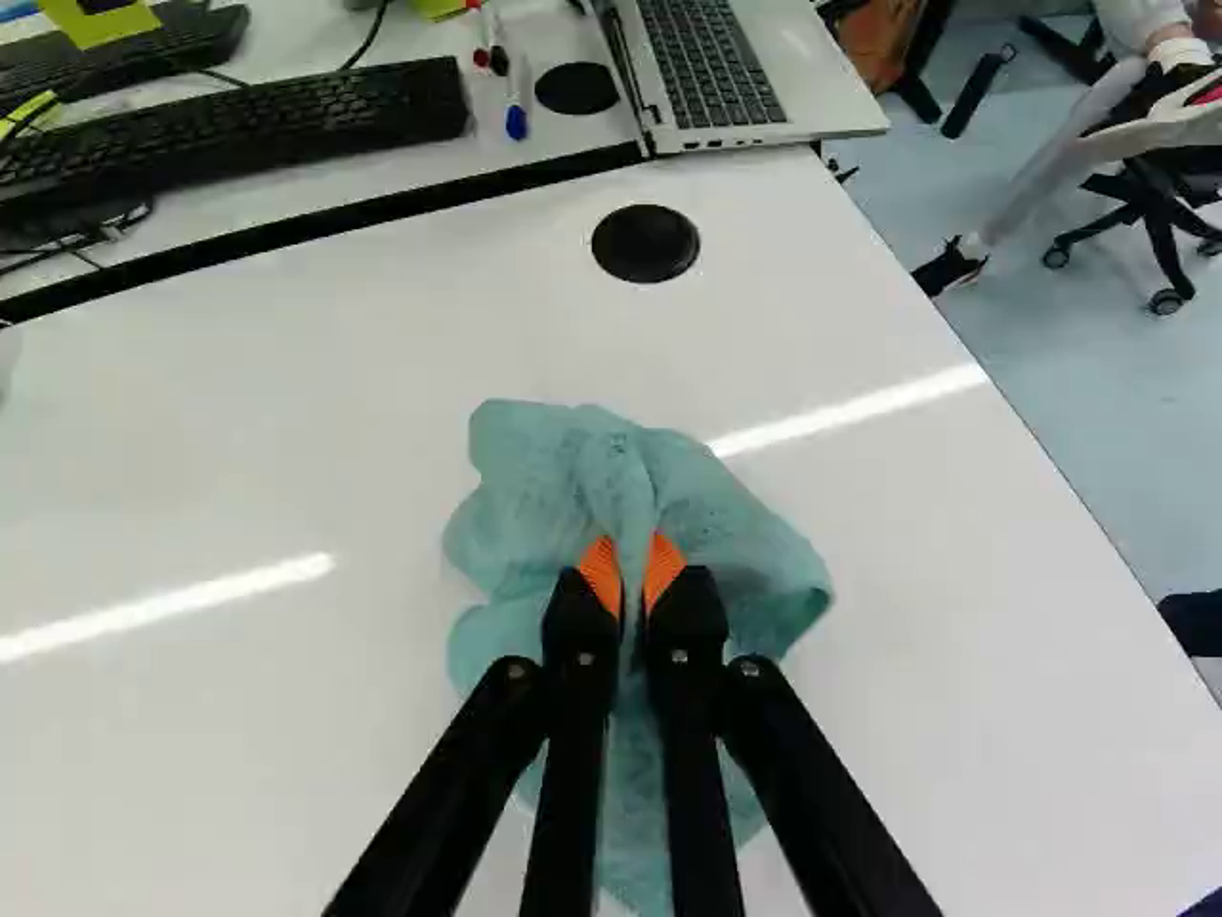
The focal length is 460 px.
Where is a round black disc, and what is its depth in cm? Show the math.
Pixel: (648, 241)
Edges: (590, 244), (699, 244)
Size in pixels = 699 - 590 = 109 px
Physical size ≈ 8.9 cm
Depth = focal length · physical size / size in pixels = 460 · 8.9 / 109 = 37.6 cm
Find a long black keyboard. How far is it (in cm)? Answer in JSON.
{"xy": [231, 140], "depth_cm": 37.8}
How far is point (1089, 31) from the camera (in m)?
1.809
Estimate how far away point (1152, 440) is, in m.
1.171
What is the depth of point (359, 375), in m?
0.324
